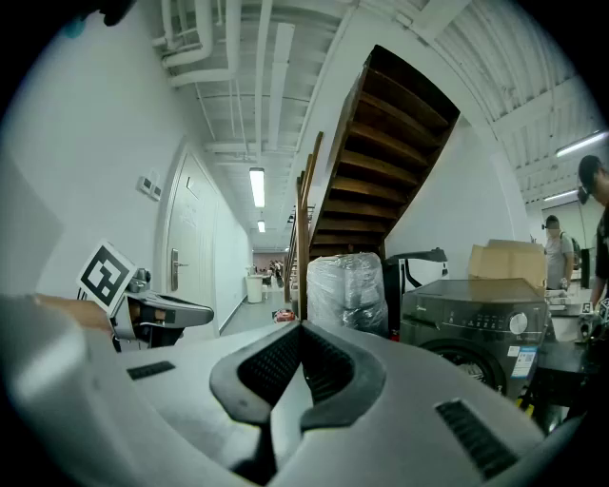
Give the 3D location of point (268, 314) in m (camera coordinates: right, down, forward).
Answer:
(-0.721, 1.364, 2.744)

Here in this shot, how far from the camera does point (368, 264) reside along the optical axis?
1.078m

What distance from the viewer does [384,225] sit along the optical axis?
2030mm

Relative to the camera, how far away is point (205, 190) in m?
1.403

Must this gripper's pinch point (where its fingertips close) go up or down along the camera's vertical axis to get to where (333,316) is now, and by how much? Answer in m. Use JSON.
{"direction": "down", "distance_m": 0.474}

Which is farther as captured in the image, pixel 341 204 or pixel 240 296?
pixel 240 296

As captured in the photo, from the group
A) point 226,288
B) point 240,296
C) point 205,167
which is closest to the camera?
point 205,167

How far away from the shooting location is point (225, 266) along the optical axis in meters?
2.321

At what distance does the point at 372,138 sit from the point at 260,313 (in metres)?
3.323

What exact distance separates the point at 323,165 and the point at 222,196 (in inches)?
63.85

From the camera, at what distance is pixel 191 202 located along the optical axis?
114.2 cm

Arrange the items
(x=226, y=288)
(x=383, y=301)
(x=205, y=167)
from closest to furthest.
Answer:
(x=383, y=301) < (x=205, y=167) < (x=226, y=288)

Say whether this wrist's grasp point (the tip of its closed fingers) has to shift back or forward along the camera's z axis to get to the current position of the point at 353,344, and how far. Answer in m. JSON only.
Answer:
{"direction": "back", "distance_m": 0.036}

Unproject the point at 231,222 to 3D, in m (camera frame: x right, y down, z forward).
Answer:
(-1.459, -0.519, 2.695)

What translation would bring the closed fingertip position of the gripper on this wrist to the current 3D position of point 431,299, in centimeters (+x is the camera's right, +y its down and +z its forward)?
(51.6, 15.2, 33.7)

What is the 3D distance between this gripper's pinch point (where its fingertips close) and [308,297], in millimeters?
1398

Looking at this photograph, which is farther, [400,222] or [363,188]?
[400,222]

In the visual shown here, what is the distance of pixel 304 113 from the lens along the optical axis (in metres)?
1.204

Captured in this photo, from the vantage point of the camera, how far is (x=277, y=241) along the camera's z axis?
4473 millimetres

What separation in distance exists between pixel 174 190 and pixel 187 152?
402 millimetres

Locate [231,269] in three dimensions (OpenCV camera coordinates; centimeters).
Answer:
(-145.1, 43.9, 268.7)

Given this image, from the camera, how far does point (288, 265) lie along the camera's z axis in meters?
3.206

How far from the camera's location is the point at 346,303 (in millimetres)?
1006

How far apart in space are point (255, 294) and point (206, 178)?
10.166ft

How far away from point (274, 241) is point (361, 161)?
364.2 centimetres

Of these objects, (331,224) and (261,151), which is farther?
(331,224)

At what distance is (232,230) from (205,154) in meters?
1.727
